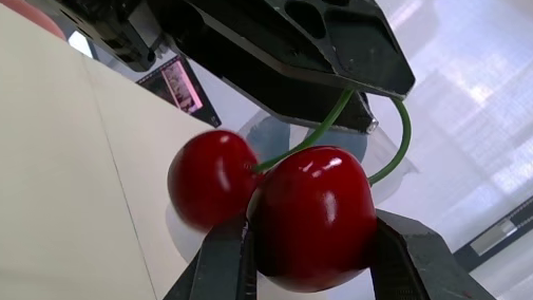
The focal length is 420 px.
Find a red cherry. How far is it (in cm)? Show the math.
Pixel: (311, 212)
Opposite edges: (302, 151), (323, 289)
Size in the image = √((323 - 302)² + (289 - 151)²) = 140 px
Physical size ≈ 3.1 cm
Depth = focal length · physical size / size in the image = 420 · 3.1 / 140 = 9.3 cm
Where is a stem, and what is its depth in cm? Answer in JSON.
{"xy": [338, 110], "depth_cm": 10.4}
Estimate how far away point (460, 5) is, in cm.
84.6
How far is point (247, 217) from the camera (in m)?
0.097
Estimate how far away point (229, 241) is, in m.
0.081
